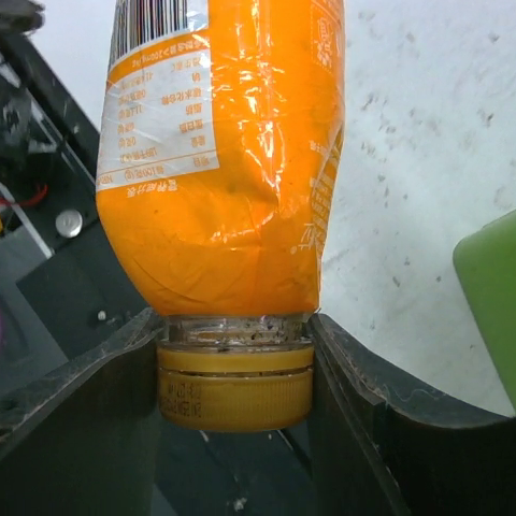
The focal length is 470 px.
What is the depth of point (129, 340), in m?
0.109
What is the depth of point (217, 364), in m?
0.103
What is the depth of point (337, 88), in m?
0.108
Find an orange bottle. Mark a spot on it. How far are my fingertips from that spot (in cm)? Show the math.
Where the fingertips would meet: at (233, 314), depth ≈ 14.9 cm
Orange bottle: at (221, 126), depth ≈ 9.7 cm
Forward = object depth - fingertip depth = 9.7 - 14.9 = -5.2 cm
Right of the fingertips ≈ -0.1 cm
Down from the fingertips ≈ -4.5 cm
Distance = sqrt(forward^2 + right^2 + down^2) = sqrt((-5.2)^2 + (-0.1)^2 + (-4.5)^2) = 6.9 cm
